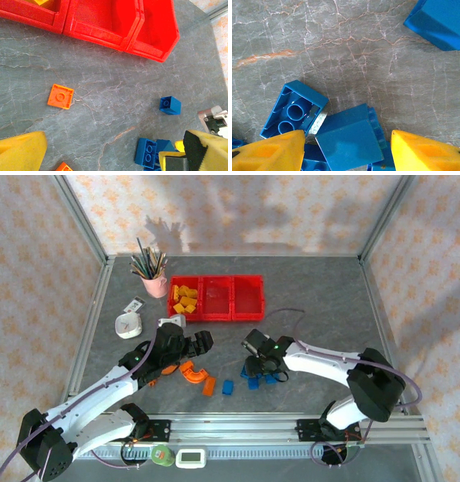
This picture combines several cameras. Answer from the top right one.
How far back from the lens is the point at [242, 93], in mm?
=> 127 mm.
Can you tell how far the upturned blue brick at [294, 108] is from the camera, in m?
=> Its depth is about 0.108 m.
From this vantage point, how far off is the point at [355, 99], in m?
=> About 0.119 m.
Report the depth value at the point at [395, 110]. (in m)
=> Depth: 0.118 m.
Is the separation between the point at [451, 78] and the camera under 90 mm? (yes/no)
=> No.
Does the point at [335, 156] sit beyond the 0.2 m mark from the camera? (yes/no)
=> No.
